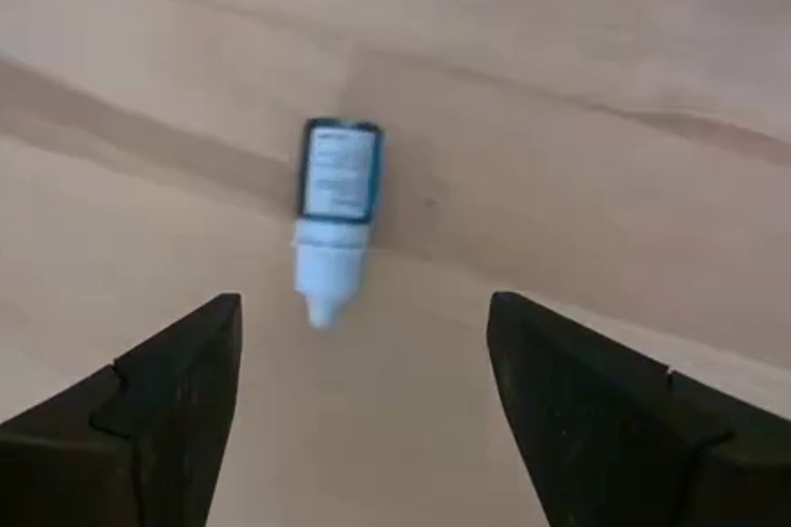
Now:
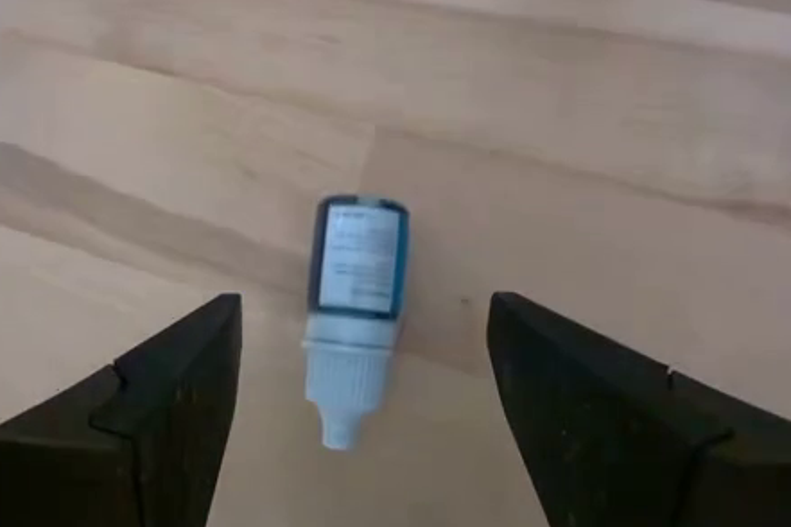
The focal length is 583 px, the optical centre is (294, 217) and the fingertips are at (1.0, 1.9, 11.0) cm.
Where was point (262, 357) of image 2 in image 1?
[256, 252]
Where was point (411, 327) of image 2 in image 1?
[384, 225]
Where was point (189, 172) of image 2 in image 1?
[185, 90]
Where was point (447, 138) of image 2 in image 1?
[420, 58]
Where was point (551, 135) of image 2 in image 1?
[512, 54]
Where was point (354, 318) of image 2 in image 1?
[334, 223]
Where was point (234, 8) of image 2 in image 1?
out of view
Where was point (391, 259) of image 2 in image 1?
[366, 173]
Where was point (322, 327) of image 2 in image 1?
[308, 231]
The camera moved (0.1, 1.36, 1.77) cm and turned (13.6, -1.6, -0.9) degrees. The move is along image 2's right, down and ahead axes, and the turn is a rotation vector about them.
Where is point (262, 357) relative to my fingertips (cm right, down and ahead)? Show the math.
Match in image 1: (256, 252)
Lens distortion: small
With the camera's turn undone = (256, 252) rotated by (-13.6, 1.6, 0.9) degrees = (269, 395)
Shift in y = 395 - 357 = 38 px
Pixels from centre = 395 - 217 = 178 px
Depth = (focal length * move down - pixels from centre * move ahead) / shift = (583 * 1.36 - 178 * 1.77) / 38 = (792.88 - 315.06) / 38 = 477.82 / 38 = 12.6 cm
Right of the camera = (x - centre x) * depth / focal length = (262 - 294) * 12.6 / 583 = -0.7 cm
Down from the camera = (y - centre y) * depth / focal length = (357 - 217) * 12.6 / 583 = 3.0 cm
Offset = (right, down, depth) - fingertips = (-0.7, 3.0, 12.6) - (1.0, 1.9, 11.0) = (-1.7, 1.1, 1.6) cm
Between the fingers? maybe
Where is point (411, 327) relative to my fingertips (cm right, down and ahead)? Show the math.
Match in image 1: (384, 225)
Lens distortion: small
With the camera's turn undone = (384, 225) rotated by (-13.6, 1.6, 0.9) degrees = (403, 369)
Shift in y = 369 - 327 = 42 px
Pixels from centre = 369 - 217 = 152 px
Depth = (focal length * move down - pixels from centre * move ahead) / shift = (583 * 1.36 - 152 * 1.77) / 42 = (792.88 - 269.04) / 42 = 523.84 / 42 = 12.5 cm
Right of the camera = (x - centre x) * depth / focal length = (411 - 294) * 12.5 / 583 = 2.5 cm
Down from the camera = (y - centre y) * depth / focal length = (327 - 217) * 12.5 / 583 = 2.4 cm
Offset = (right, down, depth) - fingertips = (2.5, 2.4, 12.5) - (1.0, 1.9, 11.0) = (1.5, 0.5, 1.5) cm
Between the fingers? maybe
